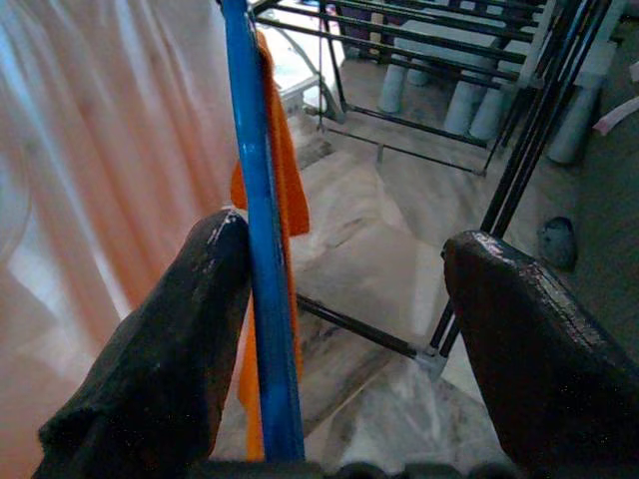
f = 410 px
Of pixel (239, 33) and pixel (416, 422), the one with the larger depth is pixel (416, 422).
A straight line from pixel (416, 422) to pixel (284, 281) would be 80.7 cm long.
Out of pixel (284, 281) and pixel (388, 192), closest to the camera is pixel (284, 281).
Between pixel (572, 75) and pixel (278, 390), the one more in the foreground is pixel (278, 390).
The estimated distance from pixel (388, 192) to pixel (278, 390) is 112.5 cm.
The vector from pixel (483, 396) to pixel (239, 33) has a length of 9.7 cm.
